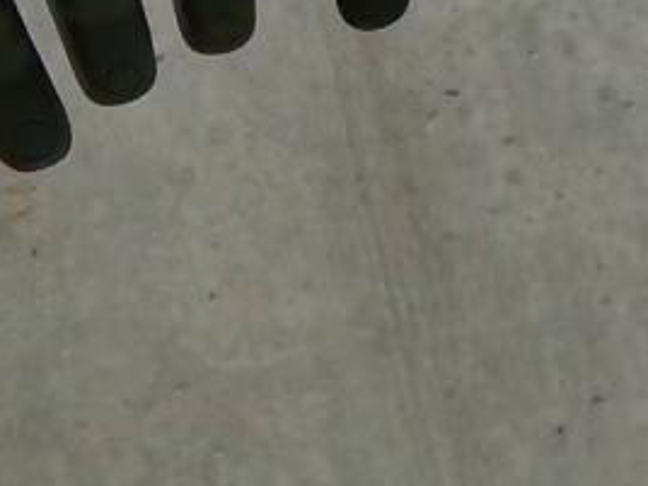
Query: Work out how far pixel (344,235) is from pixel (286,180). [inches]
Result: ~2.3 inches
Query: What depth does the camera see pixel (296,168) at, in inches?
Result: ~27.7 inches
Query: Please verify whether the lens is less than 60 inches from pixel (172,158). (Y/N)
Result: Y
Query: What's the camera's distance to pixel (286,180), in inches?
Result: ~27.6 inches
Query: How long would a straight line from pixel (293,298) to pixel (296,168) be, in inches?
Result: ~3.7 inches
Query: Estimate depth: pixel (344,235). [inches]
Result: ~27.8 inches
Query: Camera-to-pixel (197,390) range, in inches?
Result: ~26.5 inches
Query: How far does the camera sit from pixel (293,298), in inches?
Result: ~27.3 inches
